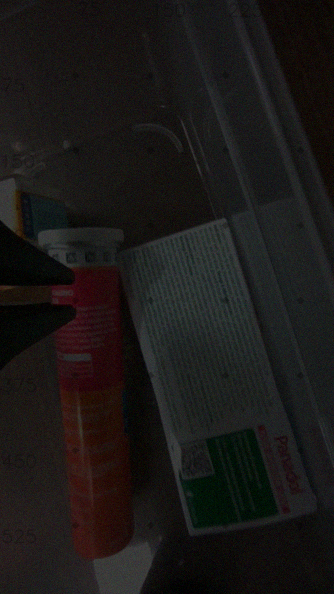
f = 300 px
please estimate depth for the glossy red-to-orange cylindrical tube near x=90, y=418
12.1 cm.
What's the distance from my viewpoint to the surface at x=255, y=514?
11.4 cm.
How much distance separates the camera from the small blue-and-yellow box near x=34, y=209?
12.8 cm.
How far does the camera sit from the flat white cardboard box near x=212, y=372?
12.0 cm.
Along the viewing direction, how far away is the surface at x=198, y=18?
8.8 cm.
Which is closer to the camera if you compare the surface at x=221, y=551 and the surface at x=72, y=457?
The surface at x=72, y=457.
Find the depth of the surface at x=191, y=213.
15.9 cm.
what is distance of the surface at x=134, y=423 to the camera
15.6 cm.
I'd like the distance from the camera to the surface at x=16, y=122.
18.0 cm.
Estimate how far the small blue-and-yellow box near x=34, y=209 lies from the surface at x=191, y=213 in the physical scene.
7.6 cm.
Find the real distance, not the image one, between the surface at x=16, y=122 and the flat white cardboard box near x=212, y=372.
18.4 cm.
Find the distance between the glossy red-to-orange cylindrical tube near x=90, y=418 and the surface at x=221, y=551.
9.7 cm.
